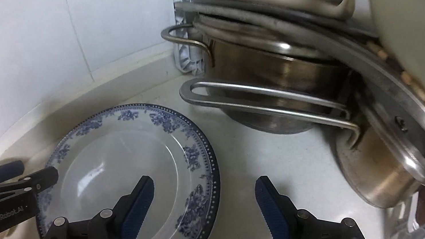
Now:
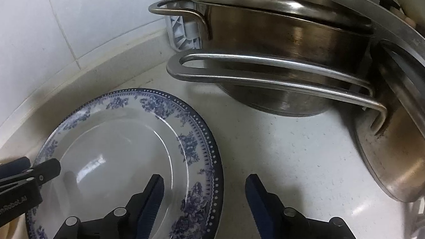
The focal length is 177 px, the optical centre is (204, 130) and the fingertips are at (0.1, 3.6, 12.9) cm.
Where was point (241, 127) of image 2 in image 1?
[235, 142]
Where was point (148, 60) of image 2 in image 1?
[155, 77]
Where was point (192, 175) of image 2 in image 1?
[195, 178]
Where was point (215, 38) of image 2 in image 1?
[217, 67]
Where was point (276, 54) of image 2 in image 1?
[268, 84]
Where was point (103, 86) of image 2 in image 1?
[114, 99]
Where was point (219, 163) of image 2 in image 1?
[217, 170]
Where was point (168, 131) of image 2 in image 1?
[174, 143]
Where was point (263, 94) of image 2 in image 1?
[255, 115]
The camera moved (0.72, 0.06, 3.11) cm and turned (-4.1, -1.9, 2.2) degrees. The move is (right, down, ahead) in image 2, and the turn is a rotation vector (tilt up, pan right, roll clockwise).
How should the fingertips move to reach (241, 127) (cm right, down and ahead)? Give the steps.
In image 1: (235, 142)
Lens distortion: small
Without the rotation = (235, 142) rotated by (4.1, 1.9, -2.2) degrees = (241, 128)
Shift in y = 128 - 127 = 1 px, too small to triangulate
Depth ≈ 15.4 cm
Right of the camera = (x - centre x) · depth / focal length = (241 - 204) · 15.4 / 177 = 3.2 cm
Down from the camera = (y - centre y) · depth / focal length = (127 - 130) · 15.4 / 177 = -0.3 cm
Offset = (right, down, depth) - fingertips = (3.2, -0.3, 15.4) - (0.1, 3.6, 12.9) = (3.1, -3.9, 2.5) cm
Between the fingers? no
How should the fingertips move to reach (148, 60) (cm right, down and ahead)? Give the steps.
In image 1: (155, 77)
Lens distortion: too large to triangulate
Depth ≈ 22.2 cm
Right of the camera ≈ -7.7 cm
Down from the camera ≈ -9.7 cm
Offset = (right, down, depth) - fingertips = (-7.7, -9.7, 22.2) - (0.1, 3.6, 12.9) = (-7.8, -13.3, 9.3) cm
Between the fingers? no
